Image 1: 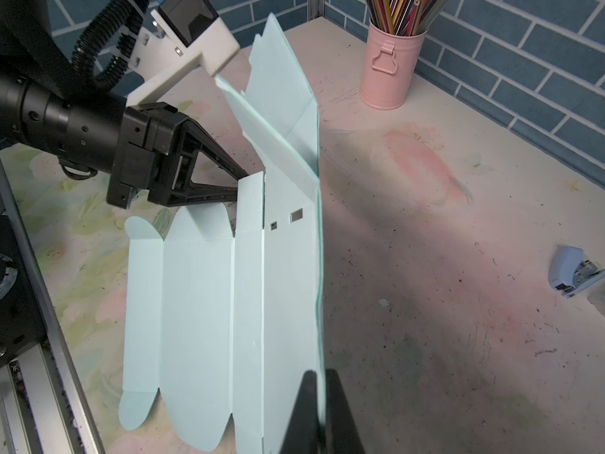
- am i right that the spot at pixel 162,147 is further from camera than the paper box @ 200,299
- No
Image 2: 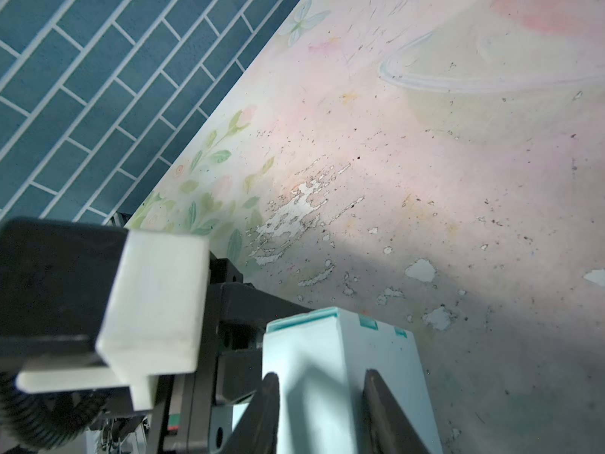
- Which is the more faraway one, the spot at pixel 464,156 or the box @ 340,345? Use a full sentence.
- Of the spot at pixel 464,156 and the box @ 340,345, the one with the larger depth is the spot at pixel 464,156.
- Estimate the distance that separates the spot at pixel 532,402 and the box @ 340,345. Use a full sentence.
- The straight-line distance between the spot at pixel 532,402 and the box @ 340,345 is 13.5 centimetres.
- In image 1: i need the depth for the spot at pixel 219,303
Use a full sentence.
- The camera sees the spot at pixel 219,303 at a depth of 22.4 centimetres.
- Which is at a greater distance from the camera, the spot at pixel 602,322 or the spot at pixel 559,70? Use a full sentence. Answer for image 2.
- Ranking the spot at pixel 602,322 and the spot at pixel 559,70 by depth, the farther comes out as the spot at pixel 559,70.
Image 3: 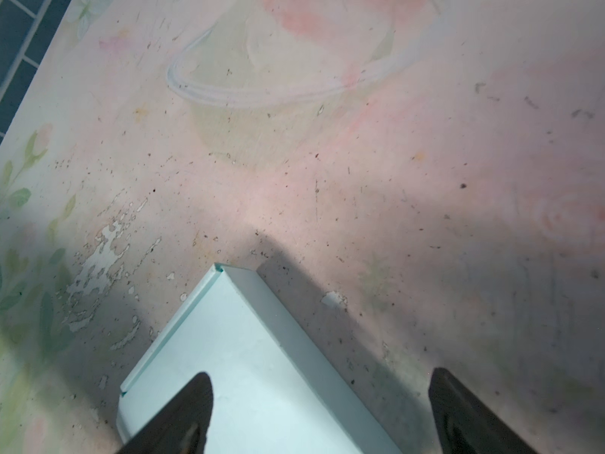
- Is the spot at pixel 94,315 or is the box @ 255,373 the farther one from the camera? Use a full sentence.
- Of the spot at pixel 94,315 and the box @ 255,373, the one farther from the camera is the spot at pixel 94,315.
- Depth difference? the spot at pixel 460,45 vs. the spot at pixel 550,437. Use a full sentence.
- The offset in depth of the spot at pixel 460,45 relative to the spot at pixel 550,437 is 6.1 centimetres.
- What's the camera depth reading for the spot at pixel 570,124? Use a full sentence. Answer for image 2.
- The range from the camera to the spot at pixel 570,124 is 18.5 centimetres.
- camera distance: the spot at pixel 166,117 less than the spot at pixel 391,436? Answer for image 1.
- Yes
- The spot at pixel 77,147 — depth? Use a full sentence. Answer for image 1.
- Seen from the camera, the spot at pixel 77,147 lies at a depth of 19.0 centimetres.
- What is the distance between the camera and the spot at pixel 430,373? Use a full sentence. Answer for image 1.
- The spot at pixel 430,373 has a depth from the camera of 26.9 centimetres.
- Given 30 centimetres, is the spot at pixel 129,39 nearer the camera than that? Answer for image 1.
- Yes
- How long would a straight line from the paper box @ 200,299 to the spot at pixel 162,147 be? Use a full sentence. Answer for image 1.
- The vector from the paper box @ 200,299 to the spot at pixel 162,147 has a length of 12.6 centimetres.
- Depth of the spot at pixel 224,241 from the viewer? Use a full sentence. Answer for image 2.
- The distance between the camera and the spot at pixel 224,241 comes out to 33.9 centimetres.
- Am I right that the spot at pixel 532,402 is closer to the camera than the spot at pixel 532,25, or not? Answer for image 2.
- Yes
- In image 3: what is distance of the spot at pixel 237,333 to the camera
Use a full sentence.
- Seen from the camera, the spot at pixel 237,333 lies at a depth of 14.5 centimetres.
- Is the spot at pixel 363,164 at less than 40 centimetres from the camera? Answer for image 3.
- Yes
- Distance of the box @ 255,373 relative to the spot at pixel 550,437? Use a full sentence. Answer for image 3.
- The Euclidean distance from the spot at pixel 550,437 to the box @ 255,373 measures 14.9 centimetres.
